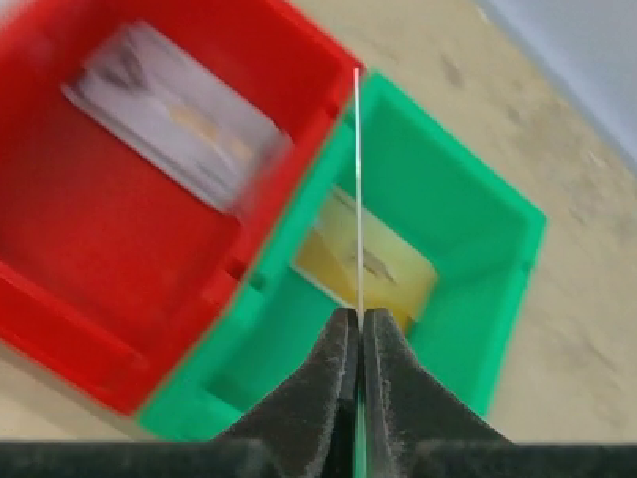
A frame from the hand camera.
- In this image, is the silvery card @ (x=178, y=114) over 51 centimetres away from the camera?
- no
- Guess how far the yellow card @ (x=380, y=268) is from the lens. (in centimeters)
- 37.3 centimetres
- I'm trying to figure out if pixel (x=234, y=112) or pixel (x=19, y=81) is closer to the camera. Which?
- pixel (x=19, y=81)
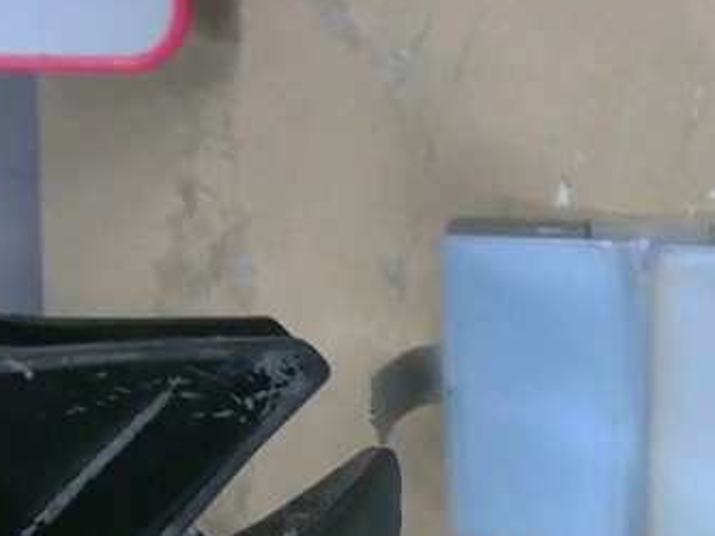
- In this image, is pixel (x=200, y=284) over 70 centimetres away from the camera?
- no
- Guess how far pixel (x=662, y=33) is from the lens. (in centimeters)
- 23.3 centimetres
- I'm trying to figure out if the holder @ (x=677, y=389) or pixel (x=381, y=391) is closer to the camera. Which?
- the holder @ (x=677, y=389)
